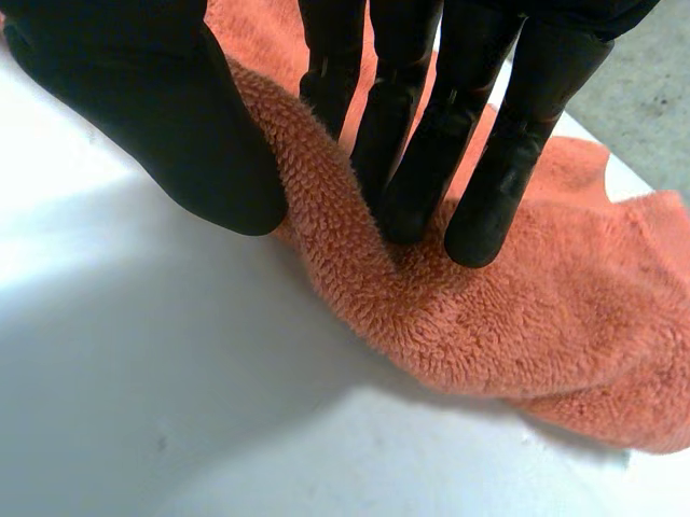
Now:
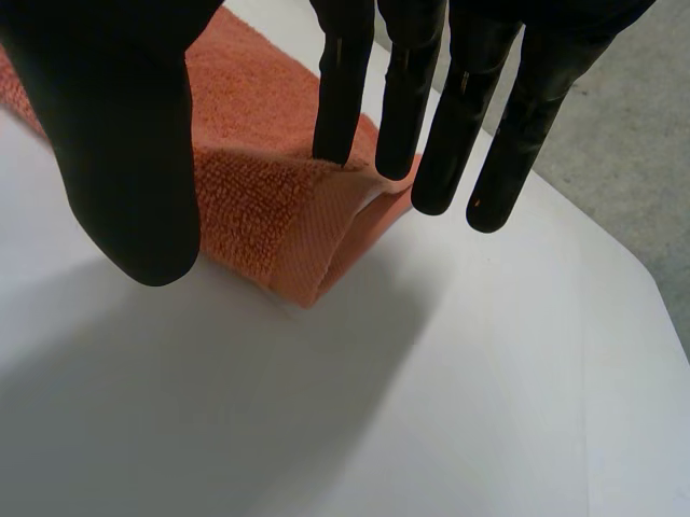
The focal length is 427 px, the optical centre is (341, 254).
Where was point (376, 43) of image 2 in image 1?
[579, 125]
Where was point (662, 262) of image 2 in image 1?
out of view
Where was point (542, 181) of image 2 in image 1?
out of view
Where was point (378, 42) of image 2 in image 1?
[581, 124]
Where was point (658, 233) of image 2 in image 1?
out of view
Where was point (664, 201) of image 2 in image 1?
out of view
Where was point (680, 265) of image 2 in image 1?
out of view
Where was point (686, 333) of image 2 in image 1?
out of view
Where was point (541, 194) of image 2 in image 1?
out of view
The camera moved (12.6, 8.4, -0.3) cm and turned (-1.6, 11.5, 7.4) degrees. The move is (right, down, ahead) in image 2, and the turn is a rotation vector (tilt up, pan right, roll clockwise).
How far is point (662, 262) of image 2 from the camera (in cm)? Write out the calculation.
Same point in image 1: out of view, so can't triangulate
Estimated depth: about 56.4 cm
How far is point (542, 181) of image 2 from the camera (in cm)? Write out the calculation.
Same point in image 1: out of view, so can't triangulate
Estimated depth: about 55.1 cm
